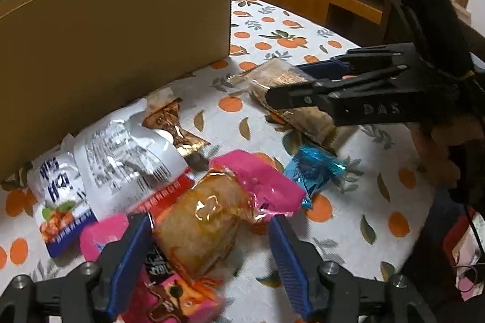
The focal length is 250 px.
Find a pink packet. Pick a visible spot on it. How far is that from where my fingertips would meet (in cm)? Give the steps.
Where the fingertips would meet: pixel (211, 220), depth: about 13.1 cm
Pink packet: pixel (275, 194), depth: about 12.4 cm
Forward = object depth - fingertip depth = 12.4 - 13.1 = -0.7 cm
Right of the fingertips: about 3.3 cm
Down from the fingertips: about -1.5 cm
Straight-line distance = sqrt(forward^2 + right^2 + down^2) = sqrt((-0.7)^2 + 3.3^2 + (-1.5)^2) = 3.7 cm
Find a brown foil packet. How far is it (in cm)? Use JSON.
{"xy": [165, 119], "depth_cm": 17.9}
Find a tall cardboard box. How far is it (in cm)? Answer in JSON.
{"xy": [66, 49], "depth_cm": 14.2}
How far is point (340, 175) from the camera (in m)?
0.164
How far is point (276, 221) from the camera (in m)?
0.107
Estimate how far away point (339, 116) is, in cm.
12.6
